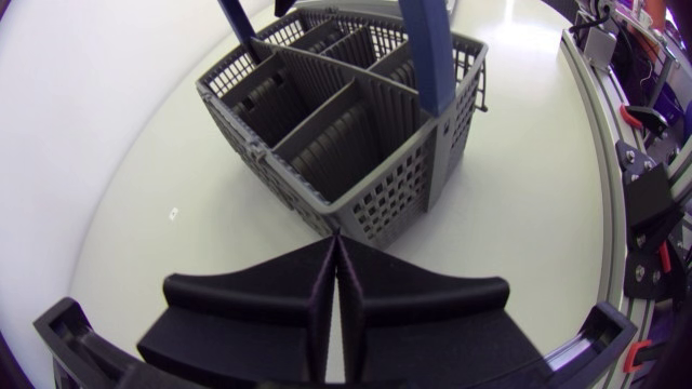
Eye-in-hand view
Estimate the true distance between the surface at column 233, row 41 and the surface at column 390, row 267. 0.737 m.
How far do you reckon the surface at column 227, row 34 is from the surface at column 461, row 161? 0.791 m.
What's the depth of the surface at column 390, row 267 in this frame? 0.062 m.
Which one is farther, camera-wise: the surface at column 488, row 318 or the surface at column 227, row 34? The surface at column 227, row 34.
Which is nearer in depth, the surface at column 233, row 41 or the surface at column 542, row 197? The surface at column 542, row 197.
